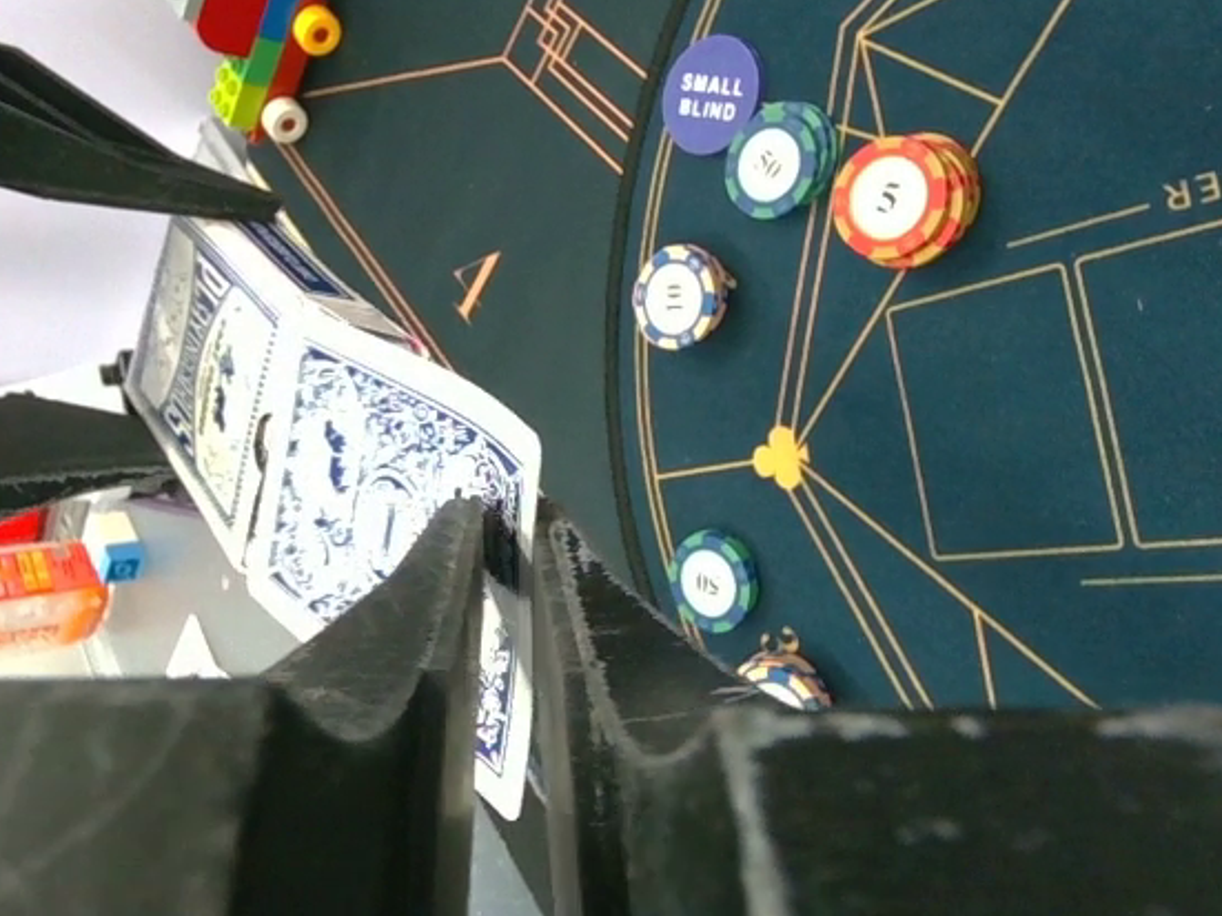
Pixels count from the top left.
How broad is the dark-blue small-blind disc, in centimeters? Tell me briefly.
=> From the image, the width of the dark-blue small-blind disc is estimated at 4.7 cm.
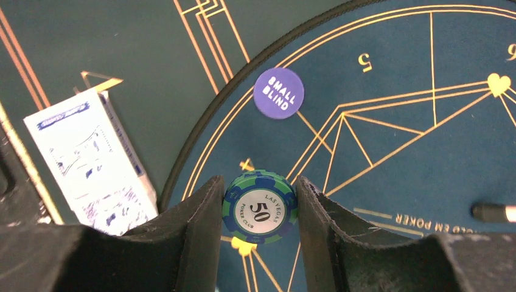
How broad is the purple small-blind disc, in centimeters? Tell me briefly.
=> From the image, the width of the purple small-blind disc is estimated at 4.8 cm.
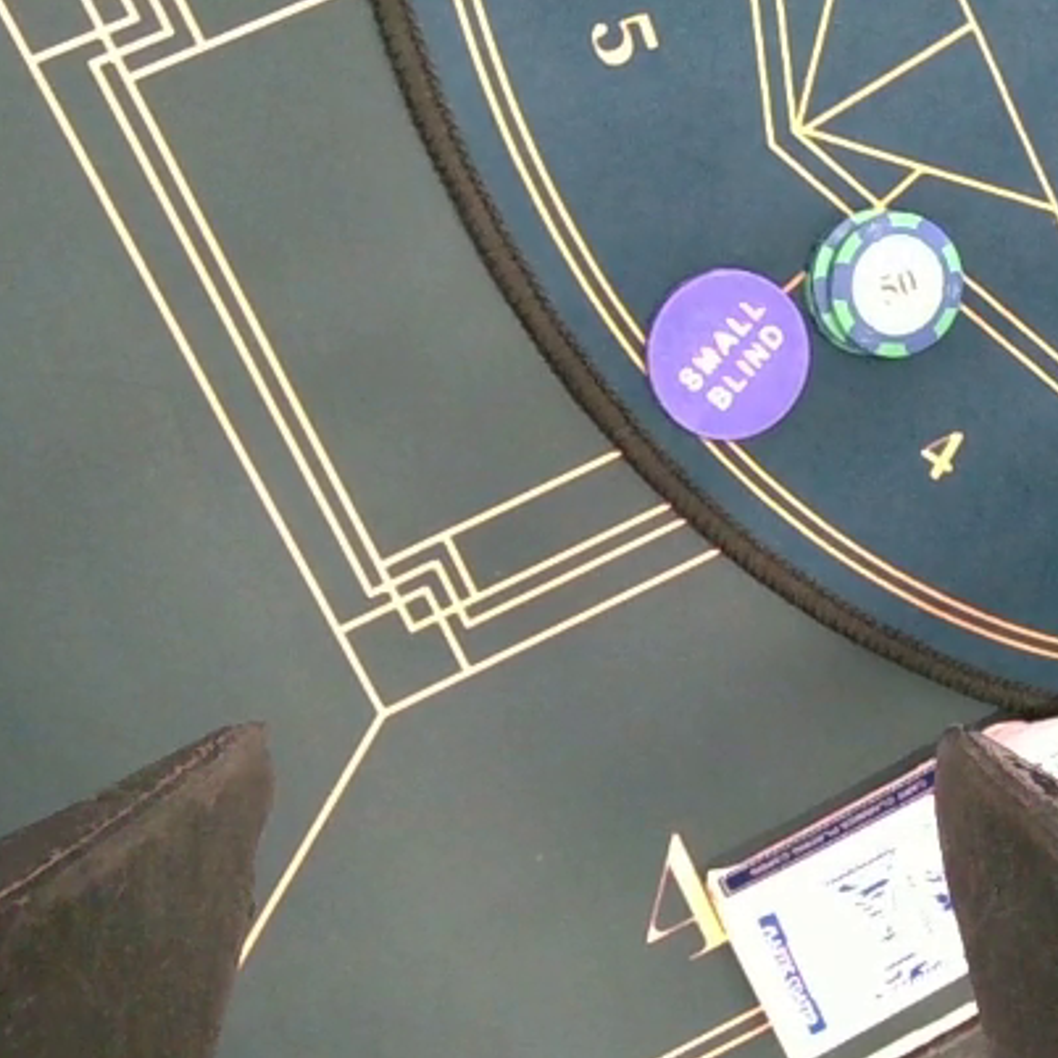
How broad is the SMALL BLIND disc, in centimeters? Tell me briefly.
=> From the image, the width of the SMALL BLIND disc is estimated at 4.7 cm.
